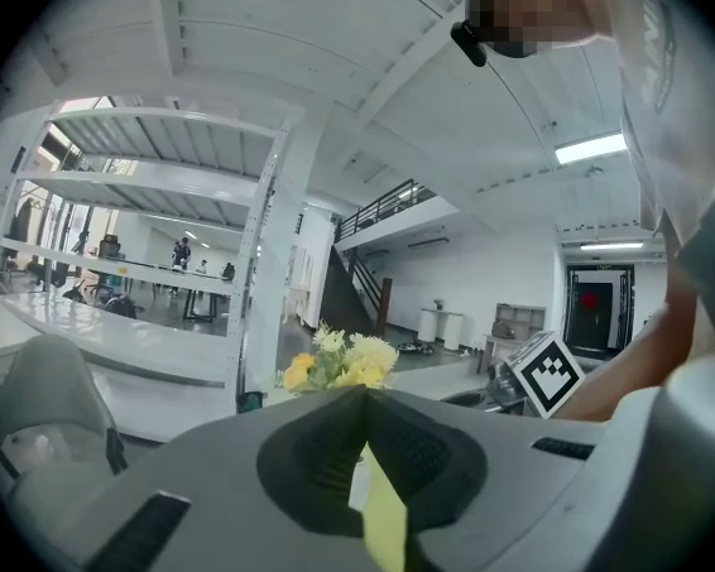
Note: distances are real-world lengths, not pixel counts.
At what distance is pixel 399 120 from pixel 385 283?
312.1 centimetres

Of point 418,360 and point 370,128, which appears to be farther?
point 418,360

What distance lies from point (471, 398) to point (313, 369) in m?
0.21

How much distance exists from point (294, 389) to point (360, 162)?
22.529ft

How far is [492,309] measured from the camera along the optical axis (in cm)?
307.5

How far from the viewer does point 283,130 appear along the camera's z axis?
85.5 centimetres

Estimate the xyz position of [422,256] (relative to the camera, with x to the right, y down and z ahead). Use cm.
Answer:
(168.1, -76.0, 473.9)

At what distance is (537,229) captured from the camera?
8.197 feet

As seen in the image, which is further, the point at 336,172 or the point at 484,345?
the point at 336,172

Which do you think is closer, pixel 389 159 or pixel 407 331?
pixel 389 159

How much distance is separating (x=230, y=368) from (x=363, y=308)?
12.370 feet

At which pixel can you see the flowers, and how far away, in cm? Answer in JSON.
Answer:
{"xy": [340, 361], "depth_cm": 26.0}

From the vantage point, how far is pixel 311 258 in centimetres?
417.4

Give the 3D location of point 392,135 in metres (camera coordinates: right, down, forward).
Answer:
(0.364, -1.674, 1.777)

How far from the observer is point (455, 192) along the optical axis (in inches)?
92.36

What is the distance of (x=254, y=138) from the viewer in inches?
34.38

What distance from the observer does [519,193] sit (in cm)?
208.2

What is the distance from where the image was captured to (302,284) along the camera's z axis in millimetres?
4377
